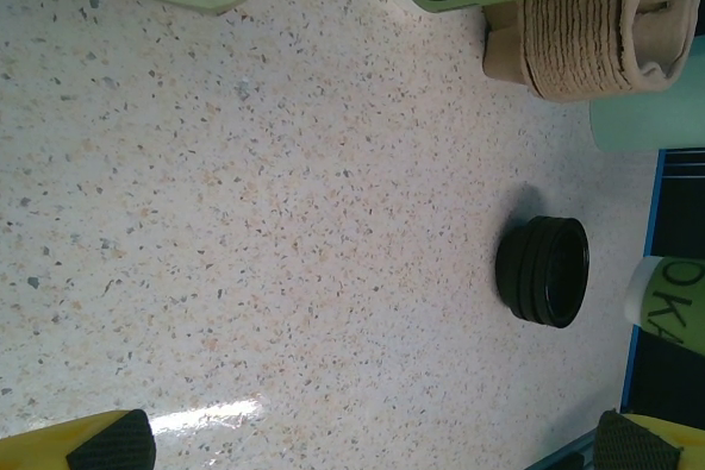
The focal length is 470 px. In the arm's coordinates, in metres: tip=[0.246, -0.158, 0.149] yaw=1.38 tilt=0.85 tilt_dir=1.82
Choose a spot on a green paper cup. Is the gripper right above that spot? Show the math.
Green paper cup: pixel (685, 301)
Going straight down, the gripper lands at: (133, 313)
Error right in the picture ≈ 0.348 m
Error up in the picture ≈ -0.031 m (as if seen from straight overhead; perspective puts the point's pixel above the landing spot)
Picture right, in the arm's axes = (cos(yaw), sin(yaw)) = (cos(1.38), sin(1.38)) = (0.190, 0.982)
Picture up, in the arm's axes = (-sin(yaw), cos(yaw)) = (-0.982, 0.190)
Move = error right × picture right + error up × picture up = 0.348 × (0.190, 0.982) + (-0.031) × (-0.982, 0.190) = (0.097, 0.336) m
Goal = tip + move = (0.246, -0.158) + (0.097, 0.336) = (0.343, 0.178) m
Length of the move = √(0.097² + 0.336²) = 0.350 m
Lined up (within 0.02 m)? 0.350 ≥ 0.02, so no
